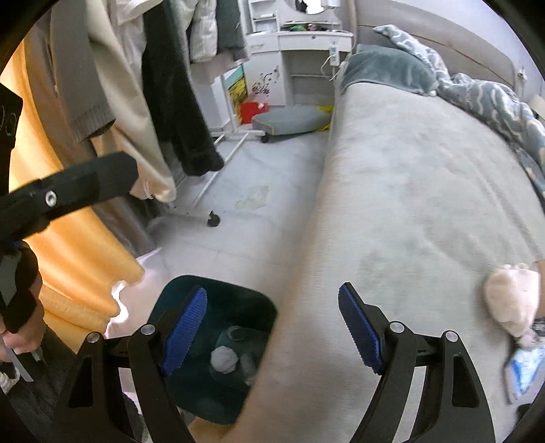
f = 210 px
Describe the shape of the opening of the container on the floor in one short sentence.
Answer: The opening is round.
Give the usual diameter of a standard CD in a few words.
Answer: About 12 centimetres
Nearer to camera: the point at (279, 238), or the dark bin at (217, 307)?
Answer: The dark bin at (217, 307).
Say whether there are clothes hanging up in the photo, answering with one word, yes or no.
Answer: Yes
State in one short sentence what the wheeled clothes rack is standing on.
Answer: The wheeled clothes rack is standing on the floor.
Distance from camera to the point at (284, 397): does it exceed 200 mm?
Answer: Nope.
